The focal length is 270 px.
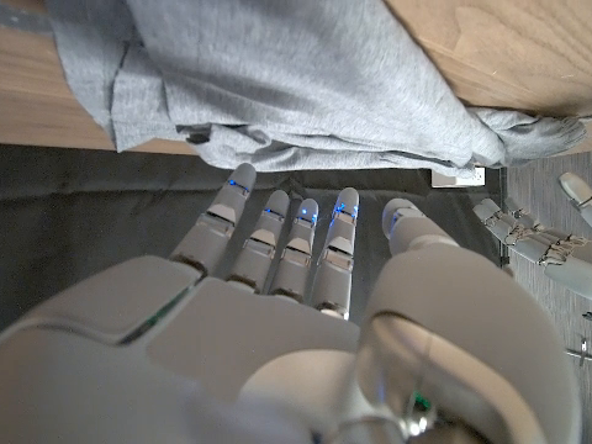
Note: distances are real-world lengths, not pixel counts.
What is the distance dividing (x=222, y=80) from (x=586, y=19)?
0.194 metres

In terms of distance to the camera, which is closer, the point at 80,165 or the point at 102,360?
the point at 102,360

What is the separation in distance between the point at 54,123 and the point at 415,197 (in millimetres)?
680

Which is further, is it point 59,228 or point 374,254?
point 374,254

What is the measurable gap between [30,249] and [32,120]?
15.1 centimetres

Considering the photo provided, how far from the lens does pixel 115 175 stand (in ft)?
1.189

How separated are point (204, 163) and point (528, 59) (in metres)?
0.379

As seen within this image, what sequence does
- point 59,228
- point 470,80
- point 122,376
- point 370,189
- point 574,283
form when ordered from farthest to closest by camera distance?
1. point 370,189
2. point 59,228
3. point 574,283
4. point 470,80
5. point 122,376

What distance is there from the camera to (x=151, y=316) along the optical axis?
0.061 meters

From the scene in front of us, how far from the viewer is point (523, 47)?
0.530 feet

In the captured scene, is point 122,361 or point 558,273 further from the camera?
point 558,273

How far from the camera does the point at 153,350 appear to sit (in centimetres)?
5.5

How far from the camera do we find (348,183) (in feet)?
1.891

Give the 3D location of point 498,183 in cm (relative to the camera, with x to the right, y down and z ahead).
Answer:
(71.6, -12.6, 92.9)

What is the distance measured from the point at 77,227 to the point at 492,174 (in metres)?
1.106

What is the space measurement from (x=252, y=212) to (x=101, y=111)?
270 millimetres

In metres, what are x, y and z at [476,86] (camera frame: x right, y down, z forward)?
(0.146, -0.100, 0.215)

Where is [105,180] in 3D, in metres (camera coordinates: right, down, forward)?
(-0.238, -0.047, 0.358)

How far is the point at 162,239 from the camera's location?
1.271 feet

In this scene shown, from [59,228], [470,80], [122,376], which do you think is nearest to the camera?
[122,376]

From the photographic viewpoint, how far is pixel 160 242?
38.6 centimetres

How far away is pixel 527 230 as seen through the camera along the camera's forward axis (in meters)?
0.332

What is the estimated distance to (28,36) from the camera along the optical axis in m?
0.145
